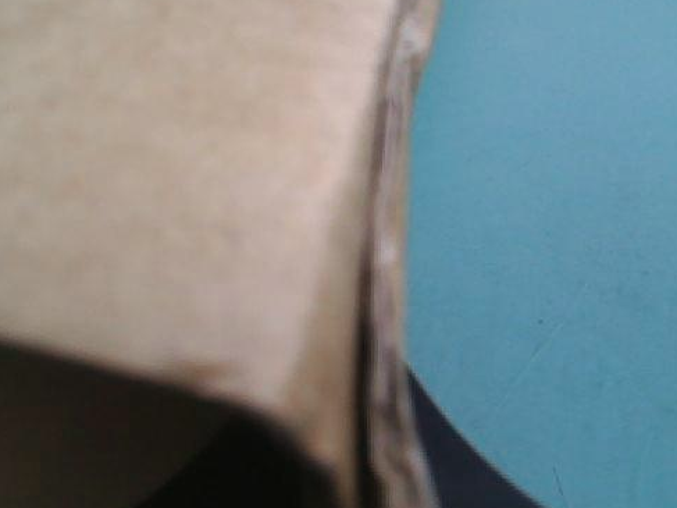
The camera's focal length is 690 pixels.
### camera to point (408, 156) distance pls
The camera is 292 mm from point (408, 156).

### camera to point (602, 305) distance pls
The camera is 257 mm from point (602, 305).

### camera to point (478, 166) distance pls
The camera is 292 mm from point (478, 166).

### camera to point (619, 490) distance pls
The camera is 222 mm from point (619, 490).

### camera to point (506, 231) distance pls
The camera is 274 mm from point (506, 231).

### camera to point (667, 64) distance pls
The camera is 330 mm from point (667, 64).

